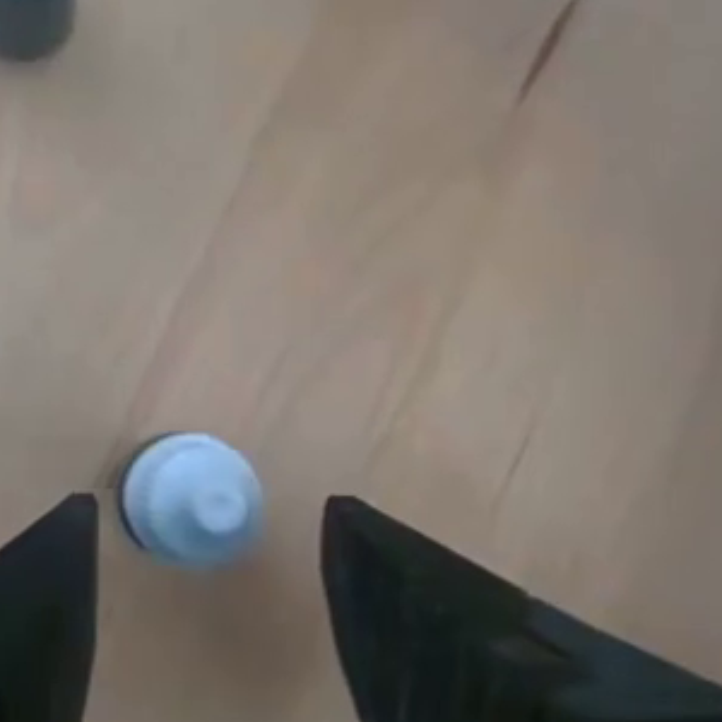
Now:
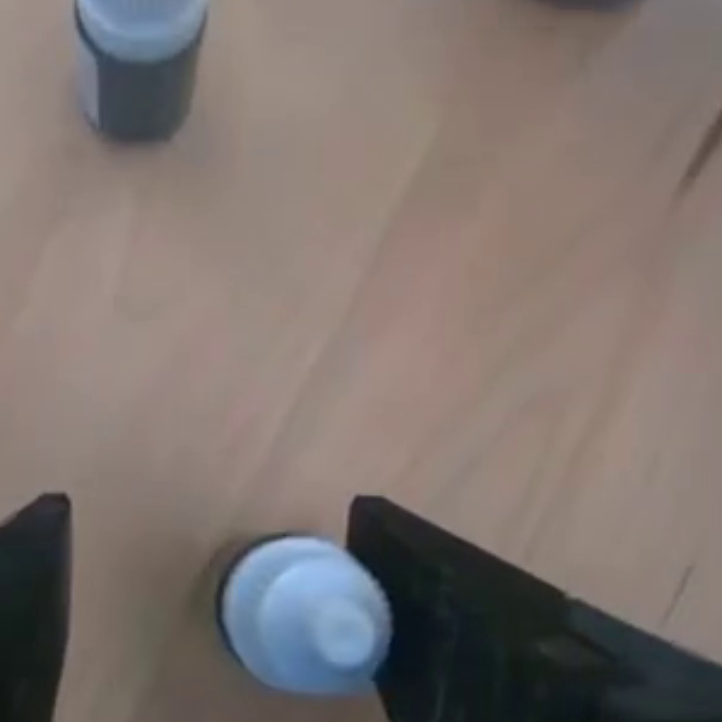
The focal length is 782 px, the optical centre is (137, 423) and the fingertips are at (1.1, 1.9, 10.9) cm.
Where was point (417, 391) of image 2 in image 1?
[283, 296]
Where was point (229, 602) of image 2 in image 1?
[127, 492]
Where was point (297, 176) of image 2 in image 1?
[176, 90]
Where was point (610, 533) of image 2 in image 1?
[452, 422]
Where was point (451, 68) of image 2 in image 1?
out of view
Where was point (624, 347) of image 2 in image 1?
[465, 252]
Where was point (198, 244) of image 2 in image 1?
[85, 159]
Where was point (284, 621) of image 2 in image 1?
[171, 501]
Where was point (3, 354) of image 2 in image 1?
out of view
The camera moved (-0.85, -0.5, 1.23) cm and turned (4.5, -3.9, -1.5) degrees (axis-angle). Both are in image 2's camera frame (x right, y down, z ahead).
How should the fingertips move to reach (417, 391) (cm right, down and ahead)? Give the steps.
Same point in image 1: (283, 296)
Lens distortion: small
Corrected for the turn = (283, 296) rotated by (-4.5, 3.9, 1.5) degrees = (340, 362)
Shift in x = 340 - 417 = -77 px
Pixels from centre = 340 - 137 = 203 px
Depth = (focal length * move right - pixels from centre * move ahead) / shift = (782 * (-0.85) - 203 * 1.23) / (-77) = (-664.7 - 249.69) / (-77) = -914.39 / (-77) = 11.9 cm
Right of the camera = (x - centre x) * depth / focal length = (417 - 137) * 11.9 / 782 = 4.3 cm
Down from the camera = (y - centre y) * depth / focal length = (391 - 423) * 11.9 / 782 = -0.5 cm
Offset = (right, down, depth) - fingertips = (4.3, -0.5, 11.9) - (1.1, 1.9, 10.9) = (3.2, -2.4, 1.0) cm
Between the fingers? no
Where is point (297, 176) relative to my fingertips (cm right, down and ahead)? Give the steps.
Same point in image 1: (176, 90)
Lens distortion: small
Corrected for the turn = (176, 90) rotated by (-4.5, 3.9, 1.5) degrees = (235, 160)
Shift in x = 235 - 297 = -62 px
Pixels from centre = 235 - 137 = 98 px
Depth = (focal length * move right - pixels from centre * move ahead) / shift = (782 * (-0.85) - 98 * 1.23) / (-62) = (-664.7 - 120.54) / (-62) = -785.24 / (-62) = 12.7 cm
Right of the camera = (x - centre x) * depth / focal length = (297 - 137) * 12.7 / 782 = 2.6 cm
Down from the camera = (y - centre y) * depth / focal length = (176 - 423) * 12.7 / 782 = -4.0 cm
Offset = (right, down, depth) - fingertips = (2.6, -4.0, 12.7) - (1.1, 1.9, 10.9) = (1.5, -5.9, 1.8) cm
Between the fingers? no
